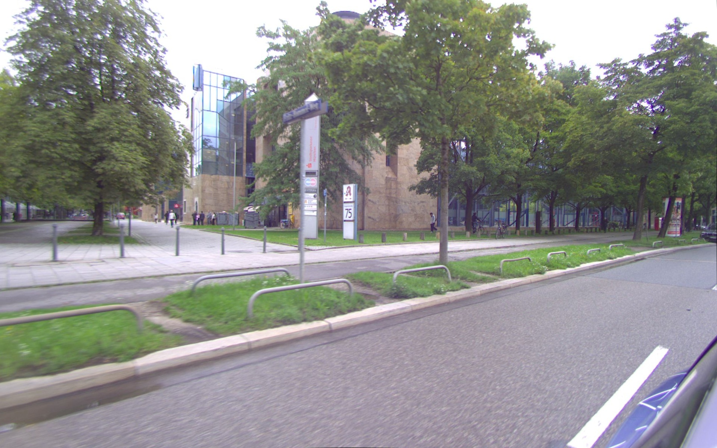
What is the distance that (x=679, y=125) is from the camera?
20.5 m

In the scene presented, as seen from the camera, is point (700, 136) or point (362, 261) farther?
point (700, 136)

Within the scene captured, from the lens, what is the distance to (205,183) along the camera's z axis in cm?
4624

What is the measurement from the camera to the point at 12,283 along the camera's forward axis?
21.3 ft

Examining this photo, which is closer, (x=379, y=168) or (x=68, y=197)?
(x=68, y=197)

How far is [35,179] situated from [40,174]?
1203mm

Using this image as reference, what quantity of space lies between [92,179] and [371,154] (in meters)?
17.5

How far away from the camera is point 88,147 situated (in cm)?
1622

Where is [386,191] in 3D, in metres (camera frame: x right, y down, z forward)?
(3.11, -2.60, 35.46)

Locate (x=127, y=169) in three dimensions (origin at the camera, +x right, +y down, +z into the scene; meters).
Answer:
(-9.37, -1.99, 15.34)

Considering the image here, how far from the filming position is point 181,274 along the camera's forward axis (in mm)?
7914

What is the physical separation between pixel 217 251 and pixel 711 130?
25946mm

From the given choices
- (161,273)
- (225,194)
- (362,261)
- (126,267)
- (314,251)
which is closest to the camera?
(161,273)

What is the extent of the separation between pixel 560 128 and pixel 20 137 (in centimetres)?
3425

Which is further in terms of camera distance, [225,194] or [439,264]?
[225,194]

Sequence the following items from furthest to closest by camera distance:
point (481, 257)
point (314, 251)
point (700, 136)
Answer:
point (700, 136)
point (314, 251)
point (481, 257)

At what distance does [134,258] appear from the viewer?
9.96 meters

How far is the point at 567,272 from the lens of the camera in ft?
35.5

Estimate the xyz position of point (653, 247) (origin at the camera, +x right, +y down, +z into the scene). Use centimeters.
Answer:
(1606, 143, 1987)

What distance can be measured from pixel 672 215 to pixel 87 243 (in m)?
40.7

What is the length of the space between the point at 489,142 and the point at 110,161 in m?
19.9

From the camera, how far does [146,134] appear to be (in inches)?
676

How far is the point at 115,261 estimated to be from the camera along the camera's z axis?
9.36 metres
